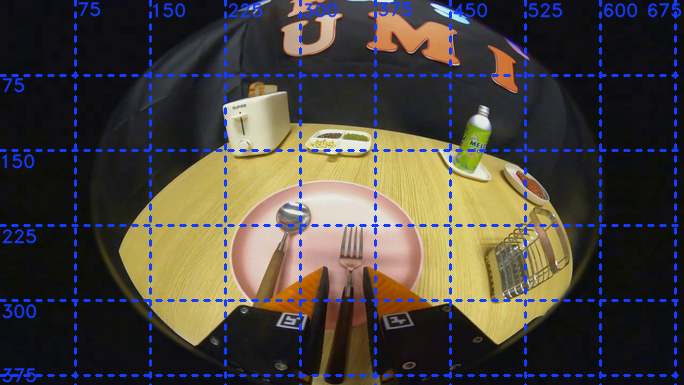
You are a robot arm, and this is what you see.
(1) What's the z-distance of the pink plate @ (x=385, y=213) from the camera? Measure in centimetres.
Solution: 22.6
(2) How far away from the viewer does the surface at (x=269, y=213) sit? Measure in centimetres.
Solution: 21.5
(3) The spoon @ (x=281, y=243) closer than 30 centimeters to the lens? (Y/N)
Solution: Y.
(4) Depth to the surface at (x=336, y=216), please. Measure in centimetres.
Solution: 23.1
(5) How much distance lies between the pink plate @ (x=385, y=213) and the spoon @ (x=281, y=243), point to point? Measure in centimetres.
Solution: 13.5
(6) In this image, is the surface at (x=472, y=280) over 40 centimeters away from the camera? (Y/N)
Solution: N.
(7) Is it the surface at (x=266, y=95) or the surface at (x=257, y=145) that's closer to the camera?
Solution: surface at (x=266, y=95)
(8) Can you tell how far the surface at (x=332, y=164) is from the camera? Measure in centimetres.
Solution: 36.1
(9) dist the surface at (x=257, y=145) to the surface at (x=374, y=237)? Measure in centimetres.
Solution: 35.4
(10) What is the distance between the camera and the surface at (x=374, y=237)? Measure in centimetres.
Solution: 20.4
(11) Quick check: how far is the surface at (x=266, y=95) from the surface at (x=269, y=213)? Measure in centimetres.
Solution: 30.9
